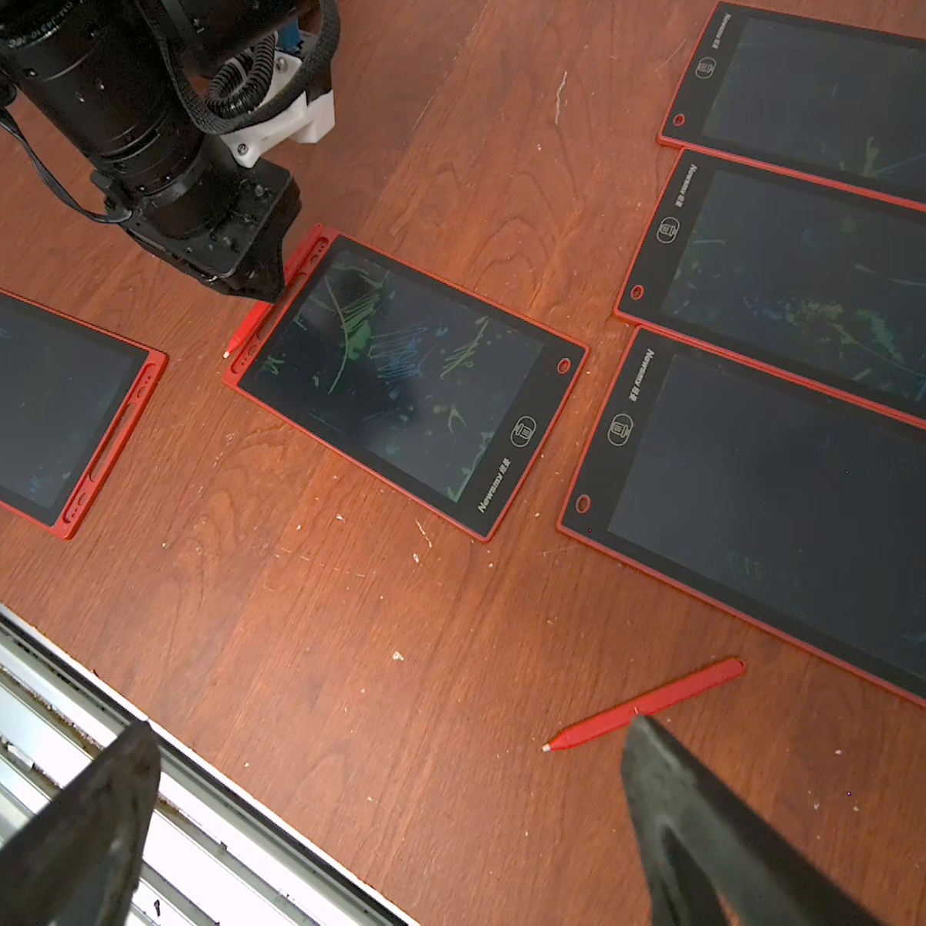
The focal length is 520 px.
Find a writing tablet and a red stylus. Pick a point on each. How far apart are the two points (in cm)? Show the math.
Writing tablet: pixel (838, 522), depth ≈ 29.9 cm
Red stylus: pixel (724, 670), depth ≈ 28.2 cm
Gap across the image ≈ 10.5 cm
Depth gap = 29.9 - 28.2 = 1.7 cm
Total distance = √(gap across the image² + depth gap²) = √(10.5² + 1.7²) = 10.6 cm
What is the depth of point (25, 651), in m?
0.35
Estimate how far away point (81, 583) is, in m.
0.34
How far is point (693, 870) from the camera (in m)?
0.08
